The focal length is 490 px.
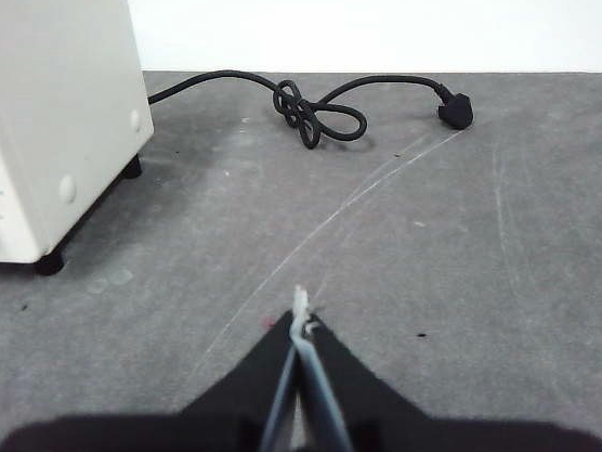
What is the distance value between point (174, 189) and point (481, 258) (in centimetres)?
25.9

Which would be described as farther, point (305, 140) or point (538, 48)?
point (538, 48)

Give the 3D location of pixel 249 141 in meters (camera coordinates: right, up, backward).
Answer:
(-0.054, 0.089, -0.514)

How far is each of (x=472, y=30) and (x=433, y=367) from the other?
542 mm

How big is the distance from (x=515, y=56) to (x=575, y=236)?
40.4cm

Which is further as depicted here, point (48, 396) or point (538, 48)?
point (538, 48)

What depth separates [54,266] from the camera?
33.5cm

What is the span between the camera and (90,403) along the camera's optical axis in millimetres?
248

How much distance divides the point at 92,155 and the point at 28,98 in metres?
0.076

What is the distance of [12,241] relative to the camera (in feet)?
0.952

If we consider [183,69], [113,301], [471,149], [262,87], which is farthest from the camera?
[183,69]

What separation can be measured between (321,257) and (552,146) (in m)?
0.293

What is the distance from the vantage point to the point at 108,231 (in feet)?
1.237

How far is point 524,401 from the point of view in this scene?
0.808 ft

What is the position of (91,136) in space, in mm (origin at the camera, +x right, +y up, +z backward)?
(-147, 63, -345)

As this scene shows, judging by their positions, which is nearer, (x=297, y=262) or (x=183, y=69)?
(x=297, y=262)

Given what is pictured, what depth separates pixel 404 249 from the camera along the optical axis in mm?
352

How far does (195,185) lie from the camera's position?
0.436 m

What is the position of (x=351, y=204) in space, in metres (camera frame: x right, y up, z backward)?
(0.042, 0.018, -0.407)

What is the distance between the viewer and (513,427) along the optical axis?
57mm

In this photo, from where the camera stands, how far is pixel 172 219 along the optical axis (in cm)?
39.0

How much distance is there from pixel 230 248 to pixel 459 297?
0.162 meters

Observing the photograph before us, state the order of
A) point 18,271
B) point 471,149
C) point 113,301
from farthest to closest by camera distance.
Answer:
point 471,149 → point 18,271 → point 113,301
